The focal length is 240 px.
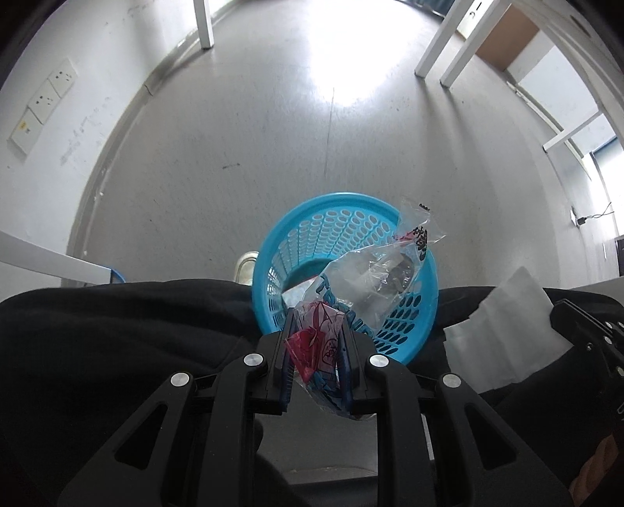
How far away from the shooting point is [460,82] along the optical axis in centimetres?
90.9

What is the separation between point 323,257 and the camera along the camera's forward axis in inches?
21.95

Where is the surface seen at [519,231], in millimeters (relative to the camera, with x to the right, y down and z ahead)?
(847, -109, 722)

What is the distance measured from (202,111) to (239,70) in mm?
260

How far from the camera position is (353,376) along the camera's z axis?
0.074 metres

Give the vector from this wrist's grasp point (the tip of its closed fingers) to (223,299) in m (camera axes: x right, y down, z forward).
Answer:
(-0.103, 0.011, 0.123)

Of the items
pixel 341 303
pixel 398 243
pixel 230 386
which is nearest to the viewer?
pixel 230 386

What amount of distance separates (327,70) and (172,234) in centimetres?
82.2

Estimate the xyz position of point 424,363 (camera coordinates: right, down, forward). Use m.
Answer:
(0.158, 0.151, 0.296)

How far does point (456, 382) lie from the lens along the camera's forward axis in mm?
62

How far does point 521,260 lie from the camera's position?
693mm

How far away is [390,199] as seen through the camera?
0.640m

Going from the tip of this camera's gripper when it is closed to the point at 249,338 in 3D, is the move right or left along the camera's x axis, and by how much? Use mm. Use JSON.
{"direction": "left", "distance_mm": 78}

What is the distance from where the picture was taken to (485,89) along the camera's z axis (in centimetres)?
96.7

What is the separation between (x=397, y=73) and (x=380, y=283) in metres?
1.124

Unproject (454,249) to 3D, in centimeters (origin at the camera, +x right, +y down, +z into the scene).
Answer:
(42.2, -2.8, 64.1)

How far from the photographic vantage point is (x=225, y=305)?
0.251 metres

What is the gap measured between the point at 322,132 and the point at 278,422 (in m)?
0.804

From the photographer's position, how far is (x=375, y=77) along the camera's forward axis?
0.769 meters

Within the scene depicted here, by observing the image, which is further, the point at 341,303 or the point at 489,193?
the point at 489,193

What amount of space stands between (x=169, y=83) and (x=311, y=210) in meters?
0.910

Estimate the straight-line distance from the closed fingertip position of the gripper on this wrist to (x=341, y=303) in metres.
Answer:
0.019

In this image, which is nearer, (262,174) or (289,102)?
(262,174)

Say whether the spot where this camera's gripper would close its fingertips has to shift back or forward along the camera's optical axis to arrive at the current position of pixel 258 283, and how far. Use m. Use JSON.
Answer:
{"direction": "forward", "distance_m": 0.166}

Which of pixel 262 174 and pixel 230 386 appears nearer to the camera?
pixel 230 386

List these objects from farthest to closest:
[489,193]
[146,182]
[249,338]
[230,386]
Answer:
1. [489,193]
2. [146,182]
3. [249,338]
4. [230,386]

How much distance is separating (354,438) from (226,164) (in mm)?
808
